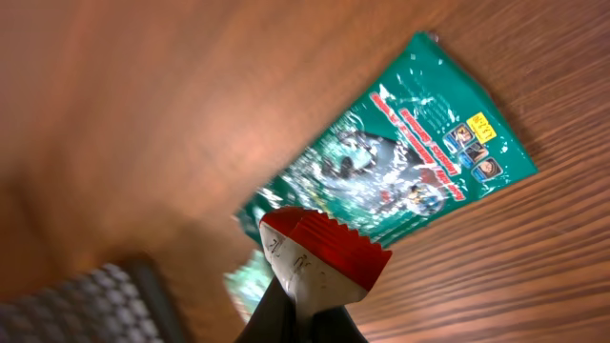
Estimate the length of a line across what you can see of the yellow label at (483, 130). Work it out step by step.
True size ≈ 2.1 cm
Edges: (473, 116), (489, 139)
Size in pixels = √((489 - 473)² + (139 - 116)²) = 28 px
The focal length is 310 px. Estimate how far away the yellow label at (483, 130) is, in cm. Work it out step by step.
Distance = focal length · true size / size in pixels = 310 · 2.1 / 28 = 23.2 cm
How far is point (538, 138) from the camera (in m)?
0.23
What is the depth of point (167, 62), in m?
0.41
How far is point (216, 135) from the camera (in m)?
0.40
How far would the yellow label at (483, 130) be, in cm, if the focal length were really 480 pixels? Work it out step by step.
Distance = focal length · true size / size in pixels = 480 · 2.1 / 28 = 36.0 cm
